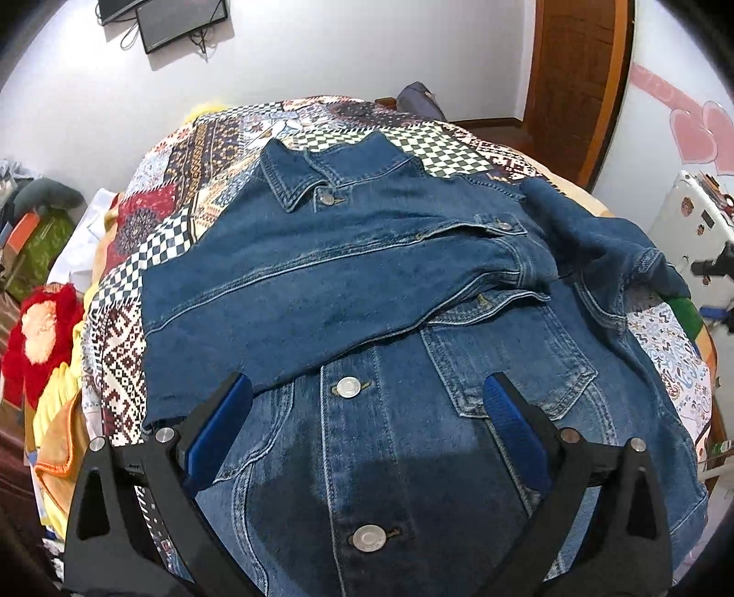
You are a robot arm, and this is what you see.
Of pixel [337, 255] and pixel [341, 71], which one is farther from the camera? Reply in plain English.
Of pixel [341, 71] and pixel [337, 255], the more remote from the camera is pixel [341, 71].

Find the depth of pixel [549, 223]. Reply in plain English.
Looking through the camera, pixel [549, 223] is about 25.8 centimetres away.

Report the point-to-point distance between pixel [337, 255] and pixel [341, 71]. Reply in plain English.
The distance separating pixel [337, 255] and pixel [341, 71] is roughly 143.1 centimetres.

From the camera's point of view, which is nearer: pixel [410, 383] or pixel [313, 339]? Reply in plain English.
The nearer to the camera, of pixel [410, 383] and pixel [313, 339], is pixel [410, 383].

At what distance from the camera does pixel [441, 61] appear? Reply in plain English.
The estimated depth of pixel [441, 61] from the camera is 122.5 centimetres.

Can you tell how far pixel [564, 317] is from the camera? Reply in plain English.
The range from the camera to pixel [564, 317] is 20.8 centimetres.

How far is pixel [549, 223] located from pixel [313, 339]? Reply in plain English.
Pixel [549, 223] and pixel [313, 339] are 27.2 centimetres apart.

